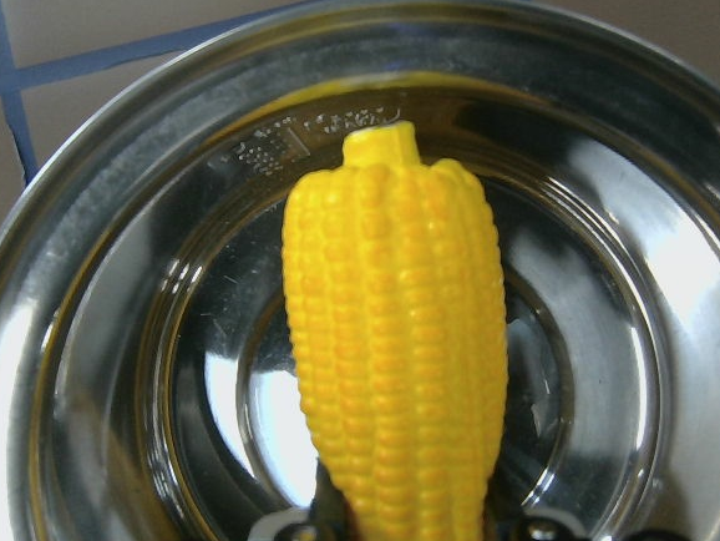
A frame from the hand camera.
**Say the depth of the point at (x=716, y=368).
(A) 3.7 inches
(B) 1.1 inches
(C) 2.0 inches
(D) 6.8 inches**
(D) 6.8 inches

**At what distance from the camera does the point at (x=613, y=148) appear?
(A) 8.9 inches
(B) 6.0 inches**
(B) 6.0 inches

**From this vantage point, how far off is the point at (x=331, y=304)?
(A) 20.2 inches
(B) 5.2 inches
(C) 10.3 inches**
(B) 5.2 inches

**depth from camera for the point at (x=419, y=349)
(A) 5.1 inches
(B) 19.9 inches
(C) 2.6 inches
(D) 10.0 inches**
(A) 5.1 inches

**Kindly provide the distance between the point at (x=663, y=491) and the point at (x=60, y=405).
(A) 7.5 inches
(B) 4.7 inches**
(A) 7.5 inches

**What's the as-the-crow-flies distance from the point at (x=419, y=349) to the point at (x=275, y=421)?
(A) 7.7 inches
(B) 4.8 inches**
(B) 4.8 inches

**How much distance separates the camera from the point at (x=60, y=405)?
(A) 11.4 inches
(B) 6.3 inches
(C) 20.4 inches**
(B) 6.3 inches

